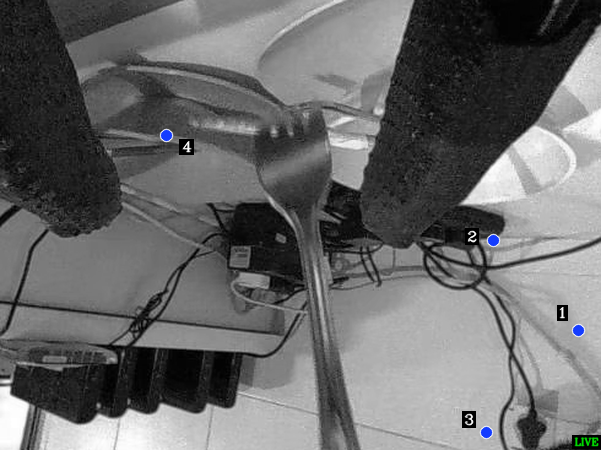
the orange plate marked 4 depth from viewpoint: 0.363 m
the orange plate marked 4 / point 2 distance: 0.575 m
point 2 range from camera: 0.774 m
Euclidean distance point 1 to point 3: 0.188 m
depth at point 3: 0.696 m
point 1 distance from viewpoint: 0.692 m
